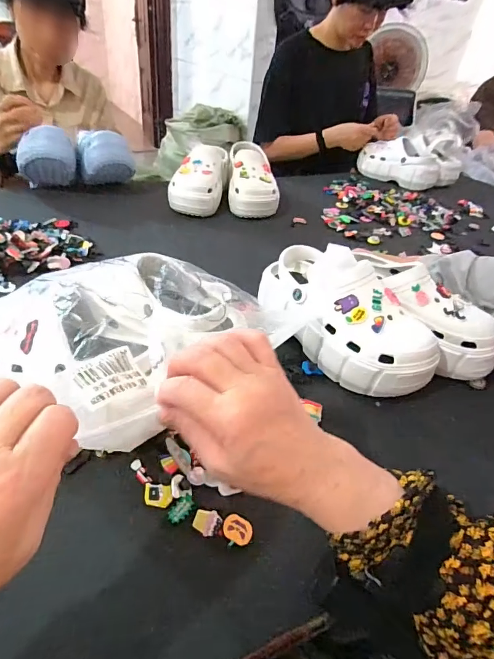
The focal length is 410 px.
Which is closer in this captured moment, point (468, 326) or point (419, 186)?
point (468, 326)

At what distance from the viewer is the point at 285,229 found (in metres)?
0.911

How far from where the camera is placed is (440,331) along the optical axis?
50.7 centimetres

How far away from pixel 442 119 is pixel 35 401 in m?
2.213

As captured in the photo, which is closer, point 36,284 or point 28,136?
point 36,284

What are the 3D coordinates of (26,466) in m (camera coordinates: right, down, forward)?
(-0.099, 0.061, 0.182)

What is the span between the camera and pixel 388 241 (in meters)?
0.902

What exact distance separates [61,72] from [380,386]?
3.947ft

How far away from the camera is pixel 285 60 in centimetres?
133.1

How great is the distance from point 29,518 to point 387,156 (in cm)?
133.4

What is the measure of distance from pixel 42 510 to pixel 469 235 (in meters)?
1.060

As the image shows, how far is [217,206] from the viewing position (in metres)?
0.921

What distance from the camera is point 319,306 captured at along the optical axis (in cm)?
49.7

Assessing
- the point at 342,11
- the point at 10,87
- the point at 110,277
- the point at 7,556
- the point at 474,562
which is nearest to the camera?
the point at 7,556

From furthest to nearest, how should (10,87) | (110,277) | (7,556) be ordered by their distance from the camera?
(10,87) > (110,277) > (7,556)

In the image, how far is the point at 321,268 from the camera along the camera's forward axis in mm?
517

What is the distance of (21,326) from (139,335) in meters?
0.130

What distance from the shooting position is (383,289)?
49.8 centimetres

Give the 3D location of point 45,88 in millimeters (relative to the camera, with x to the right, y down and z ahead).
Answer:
(-544, -650, 1100)

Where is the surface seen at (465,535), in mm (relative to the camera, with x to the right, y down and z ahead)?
(131, 124, 245)

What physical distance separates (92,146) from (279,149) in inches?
27.50

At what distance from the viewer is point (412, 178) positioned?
1222 mm

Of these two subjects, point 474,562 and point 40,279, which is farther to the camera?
point 40,279
